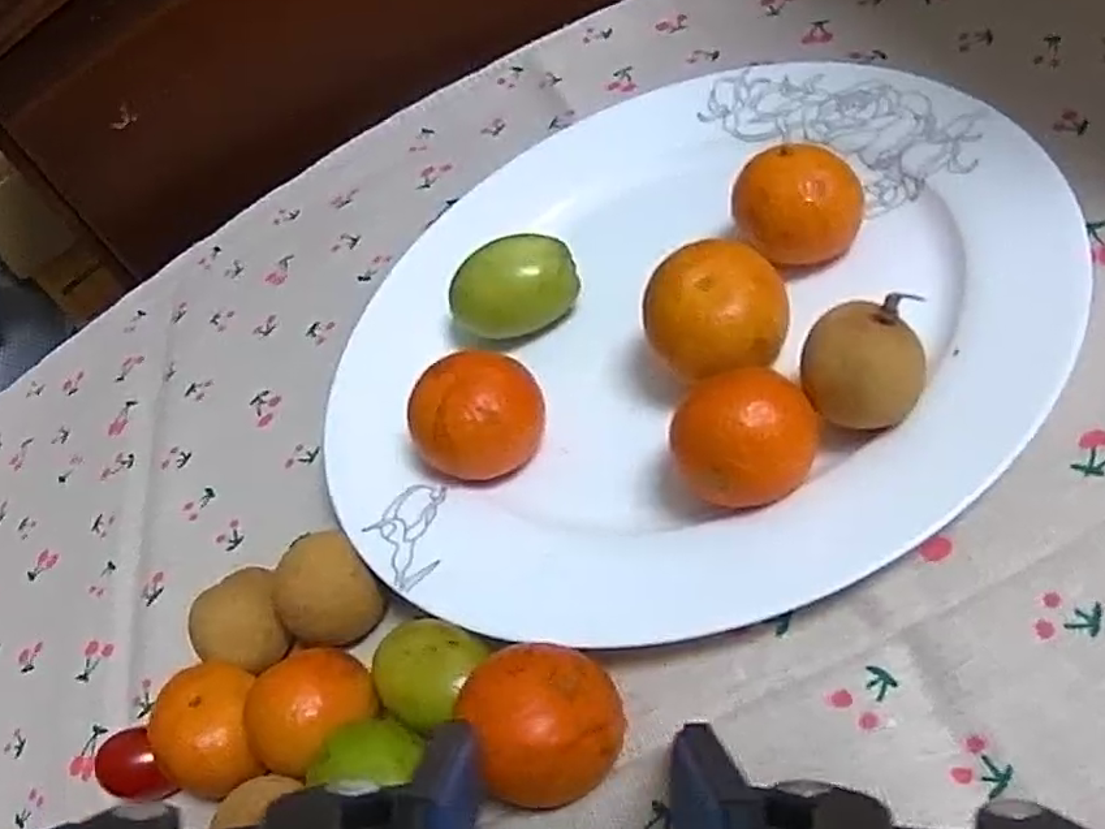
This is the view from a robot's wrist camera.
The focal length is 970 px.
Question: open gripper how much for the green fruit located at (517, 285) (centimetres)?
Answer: ~3.6cm

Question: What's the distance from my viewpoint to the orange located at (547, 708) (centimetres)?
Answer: ~17.0cm

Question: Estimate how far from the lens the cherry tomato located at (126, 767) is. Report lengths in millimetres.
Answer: ~222mm

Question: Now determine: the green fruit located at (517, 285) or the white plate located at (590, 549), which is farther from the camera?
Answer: The green fruit

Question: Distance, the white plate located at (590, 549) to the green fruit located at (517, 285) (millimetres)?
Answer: ~84mm

